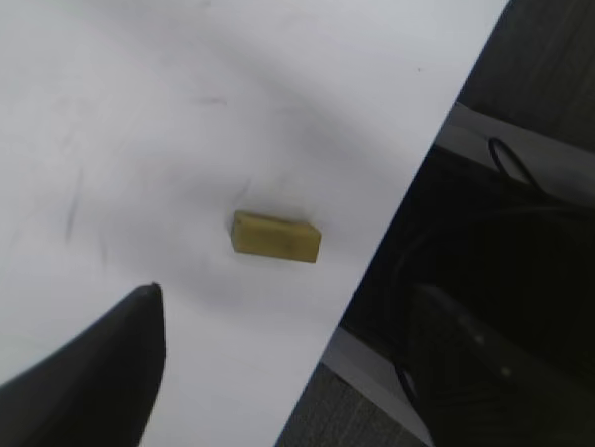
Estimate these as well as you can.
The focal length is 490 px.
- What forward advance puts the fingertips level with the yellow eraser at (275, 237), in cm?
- Still 6.7 cm.
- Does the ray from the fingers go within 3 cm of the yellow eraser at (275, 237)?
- yes
